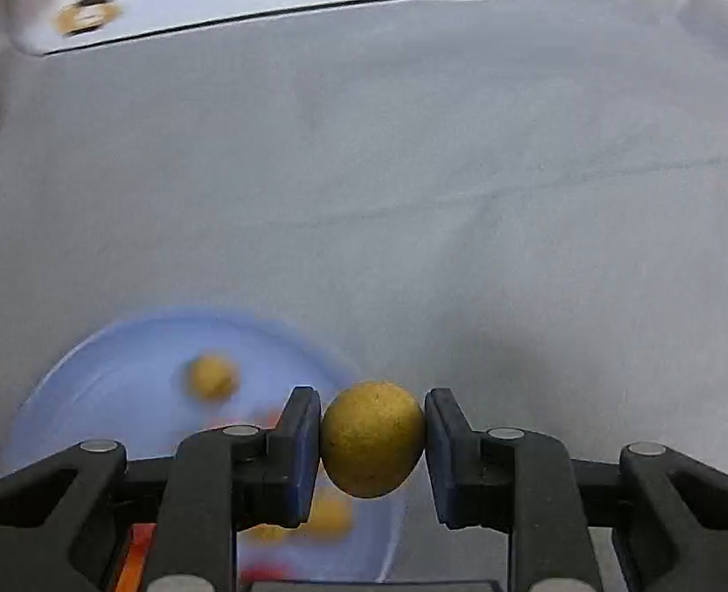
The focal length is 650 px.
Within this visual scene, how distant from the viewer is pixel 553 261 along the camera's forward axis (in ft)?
1.378

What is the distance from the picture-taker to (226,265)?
1.292ft

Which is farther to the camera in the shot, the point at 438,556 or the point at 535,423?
the point at 535,423

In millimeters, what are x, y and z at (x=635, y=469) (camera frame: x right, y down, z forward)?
(41, 27, 91)

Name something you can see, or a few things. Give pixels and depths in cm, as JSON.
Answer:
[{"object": "blue plate", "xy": [107, 371], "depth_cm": 33.2}, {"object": "yellow fruit", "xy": [373, 451], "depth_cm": 13.2}]

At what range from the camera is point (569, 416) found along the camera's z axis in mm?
366

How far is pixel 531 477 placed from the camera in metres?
0.090

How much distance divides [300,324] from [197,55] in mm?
246

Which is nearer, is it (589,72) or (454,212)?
(454,212)

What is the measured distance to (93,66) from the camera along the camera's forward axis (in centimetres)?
46.3

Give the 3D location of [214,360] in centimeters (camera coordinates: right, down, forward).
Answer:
(-7.8, 3.4, 33.6)

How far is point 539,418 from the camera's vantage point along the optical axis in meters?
0.365

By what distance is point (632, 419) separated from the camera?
0.368 m

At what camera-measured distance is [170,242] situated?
396mm

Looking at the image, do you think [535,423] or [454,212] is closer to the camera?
[535,423]

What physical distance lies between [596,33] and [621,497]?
543 mm

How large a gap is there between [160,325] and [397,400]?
236 millimetres

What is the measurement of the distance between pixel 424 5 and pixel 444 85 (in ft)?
0.306
